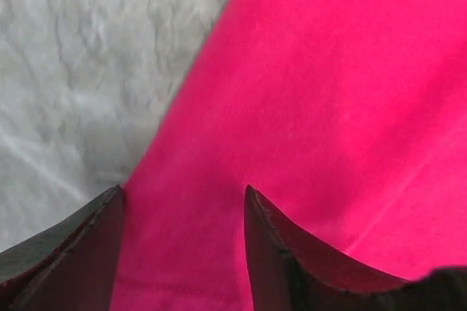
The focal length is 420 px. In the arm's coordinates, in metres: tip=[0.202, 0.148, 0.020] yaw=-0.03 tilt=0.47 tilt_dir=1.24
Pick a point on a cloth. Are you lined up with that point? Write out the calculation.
Cloth: at (354, 82)
Where the gripper would land: (180, 187)
Offset right in the image ~ 0.063 m
Offset up in the image ~ 0.038 m
Image right, in the arm's axes = (cos(yaw), sin(yaw)) = (cos(-0.03), sin(-0.03)) = (1.000, -0.030)
Image up, in the arm's axes = (-sin(yaw), cos(yaw)) = (0.030, 1.000)
Move = offset right * image right + offset up * image up = 0.063 * (1.000, -0.030) + 0.038 * (0.030, 1.000) = (0.064, 0.036) m
Target = tip + move = (0.202, 0.148) + (0.064, 0.036) = (0.266, 0.184) m
Distance to move = sqrt(0.064**2 + 0.036**2) = 0.073 m
Lined up (within 0.02 m)? 0.073 >= 0.02, so no
